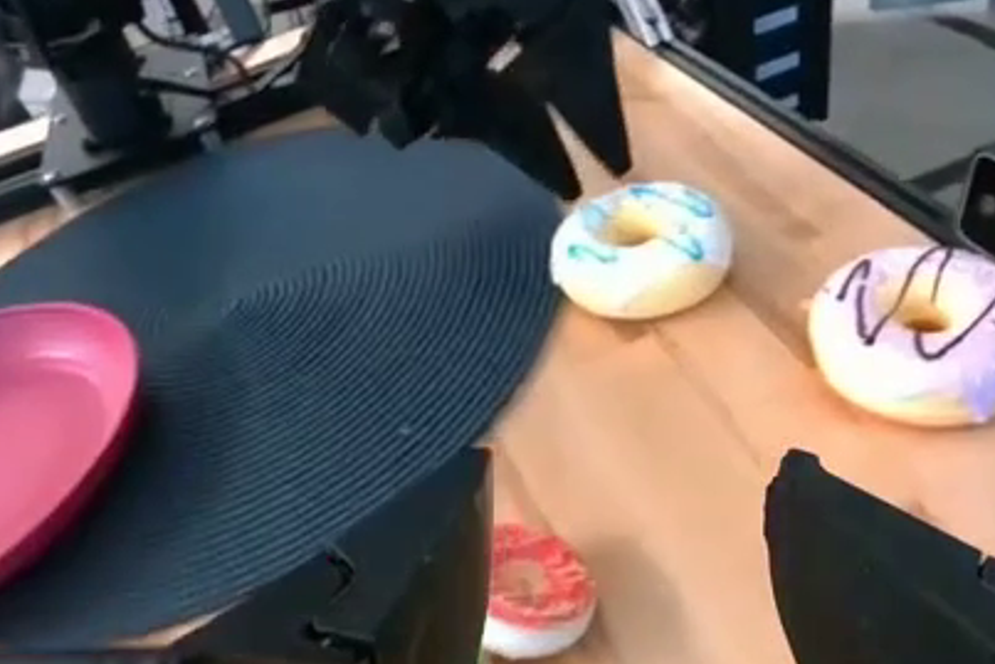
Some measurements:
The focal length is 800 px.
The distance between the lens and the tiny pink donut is 0.25 metres.
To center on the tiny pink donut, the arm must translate left.
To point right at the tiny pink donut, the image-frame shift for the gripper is down.
